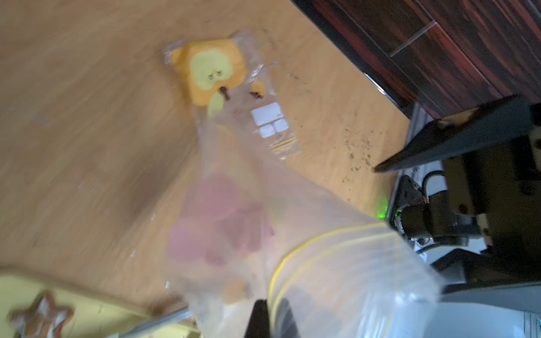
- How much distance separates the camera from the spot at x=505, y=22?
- about 46.1 cm
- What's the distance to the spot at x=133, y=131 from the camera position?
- about 33.9 cm
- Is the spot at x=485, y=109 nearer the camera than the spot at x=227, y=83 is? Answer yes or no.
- yes
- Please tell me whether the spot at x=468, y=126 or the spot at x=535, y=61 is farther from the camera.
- the spot at x=535, y=61
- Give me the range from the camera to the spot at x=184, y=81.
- about 38.8 cm
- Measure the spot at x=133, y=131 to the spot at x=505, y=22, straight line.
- about 66.5 cm
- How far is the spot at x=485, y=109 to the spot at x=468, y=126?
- about 1.4 cm
